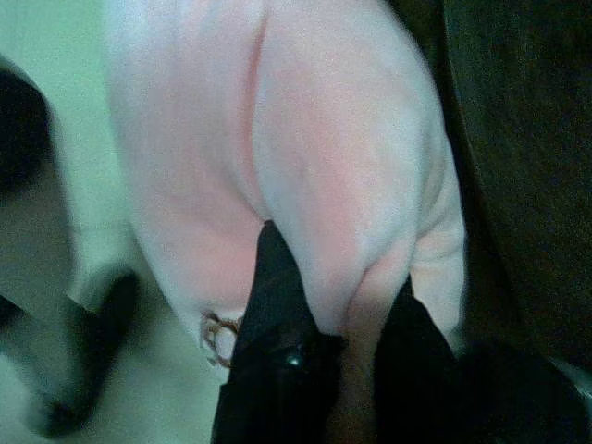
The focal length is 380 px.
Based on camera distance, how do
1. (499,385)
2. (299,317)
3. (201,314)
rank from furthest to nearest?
1. (201,314)
2. (499,385)
3. (299,317)

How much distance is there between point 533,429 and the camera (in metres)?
0.08

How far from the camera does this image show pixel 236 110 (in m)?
0.09

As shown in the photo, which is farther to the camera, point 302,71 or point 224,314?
point 224,314

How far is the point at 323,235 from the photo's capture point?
0.06 m

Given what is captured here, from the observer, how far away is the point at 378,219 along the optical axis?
6.0 cm

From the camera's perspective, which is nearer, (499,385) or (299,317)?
(299,317)

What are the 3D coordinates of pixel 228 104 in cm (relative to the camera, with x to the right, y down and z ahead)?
(-1.6, -2.7, 8.8)

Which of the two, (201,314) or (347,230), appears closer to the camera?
(347,230)

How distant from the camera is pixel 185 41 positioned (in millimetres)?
94

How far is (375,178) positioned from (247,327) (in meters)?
0.03

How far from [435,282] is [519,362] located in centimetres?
3.8

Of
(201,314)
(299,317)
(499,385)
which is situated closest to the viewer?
(299,317)

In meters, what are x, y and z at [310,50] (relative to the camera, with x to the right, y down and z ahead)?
(0.003, -0.033, 0.073)

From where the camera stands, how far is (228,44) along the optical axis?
84 millimetres

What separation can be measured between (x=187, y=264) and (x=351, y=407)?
0.07 meters

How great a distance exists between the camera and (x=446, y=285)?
0.12 meters

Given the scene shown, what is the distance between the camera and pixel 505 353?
0.08 m

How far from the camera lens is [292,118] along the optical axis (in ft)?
0.23

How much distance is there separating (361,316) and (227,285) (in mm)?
59

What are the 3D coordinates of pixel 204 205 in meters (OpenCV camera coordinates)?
(-0.026, -0.004, 0.106)

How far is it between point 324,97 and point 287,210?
22 mm
